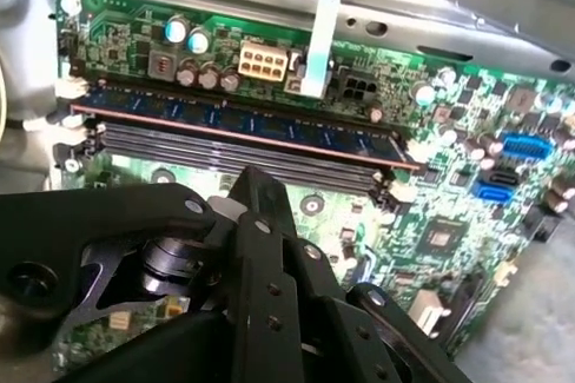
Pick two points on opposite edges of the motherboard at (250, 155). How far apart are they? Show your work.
True size ≈ 23.2 cm
Opposite edges: (84, 116), (556, 229)
Size in the image = √((556 − 84)² + (229 − 116)²) = 485 px
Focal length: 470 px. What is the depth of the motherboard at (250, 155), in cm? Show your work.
Distance = focal length × true size ÷ size in the image = 470 × 23.2 ÷ 485 = 22.5 cm
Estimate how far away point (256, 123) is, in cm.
18.9
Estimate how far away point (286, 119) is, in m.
0.200
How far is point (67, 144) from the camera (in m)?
0.201
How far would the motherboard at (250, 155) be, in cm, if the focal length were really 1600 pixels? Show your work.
Distance = focal length × true size ÷ size in the image = 1600 × 23.2 ÷ 485 = 76.5 cm
